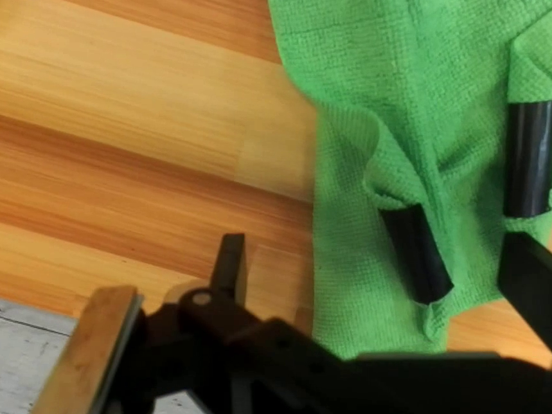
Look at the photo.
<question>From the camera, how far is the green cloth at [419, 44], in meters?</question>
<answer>0.186 meters</answer>
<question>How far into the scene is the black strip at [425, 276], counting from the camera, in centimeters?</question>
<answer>19.7 centimeters</answer>
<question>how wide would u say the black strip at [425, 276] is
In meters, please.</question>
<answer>0.016 meters</answer>
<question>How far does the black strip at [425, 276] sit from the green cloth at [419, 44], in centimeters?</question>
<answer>9.4 centimeters</answer>
